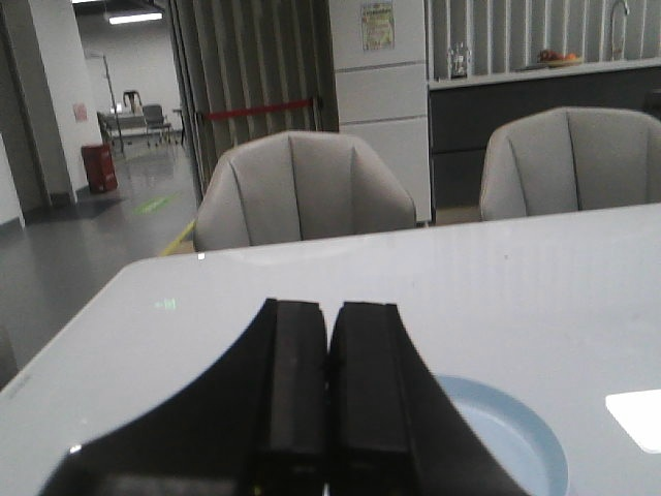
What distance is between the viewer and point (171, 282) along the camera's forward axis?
80.4cm

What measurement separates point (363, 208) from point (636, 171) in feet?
1.859

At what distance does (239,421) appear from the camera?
7.3cm

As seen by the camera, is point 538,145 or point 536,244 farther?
point 538,145

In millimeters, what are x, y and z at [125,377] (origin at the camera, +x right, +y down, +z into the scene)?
(-216, 160, 535)

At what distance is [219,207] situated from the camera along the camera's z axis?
109.4 centimetres

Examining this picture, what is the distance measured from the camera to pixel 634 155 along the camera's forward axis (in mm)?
1049

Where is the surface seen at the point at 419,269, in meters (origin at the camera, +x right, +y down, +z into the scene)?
(0.130, 0.065, 0.745)

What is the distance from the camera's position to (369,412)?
7.9 centimetres

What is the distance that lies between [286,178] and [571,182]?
0.626 m

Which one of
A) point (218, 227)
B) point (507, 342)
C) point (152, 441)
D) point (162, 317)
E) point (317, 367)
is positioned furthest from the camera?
point (218, 227)

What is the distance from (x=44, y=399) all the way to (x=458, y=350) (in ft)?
1.371

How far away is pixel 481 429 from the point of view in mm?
403

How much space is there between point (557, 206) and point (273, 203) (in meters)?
0.619

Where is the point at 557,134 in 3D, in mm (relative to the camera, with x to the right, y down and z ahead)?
(486, -194, 1098)

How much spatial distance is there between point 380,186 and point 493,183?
23.6cm

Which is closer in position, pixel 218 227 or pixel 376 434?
pixel 376 434

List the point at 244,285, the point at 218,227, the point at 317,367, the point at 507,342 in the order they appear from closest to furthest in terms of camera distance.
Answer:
the point at 317,367, the point at 507,342, the point at 244,285, the point at 218,227

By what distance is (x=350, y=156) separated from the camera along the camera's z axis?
45.82 inches

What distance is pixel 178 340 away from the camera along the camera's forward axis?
60.7 cm

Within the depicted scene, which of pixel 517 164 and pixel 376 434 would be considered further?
pixel 517 164

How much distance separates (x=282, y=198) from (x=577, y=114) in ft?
2.222

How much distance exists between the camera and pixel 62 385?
53.4 cm
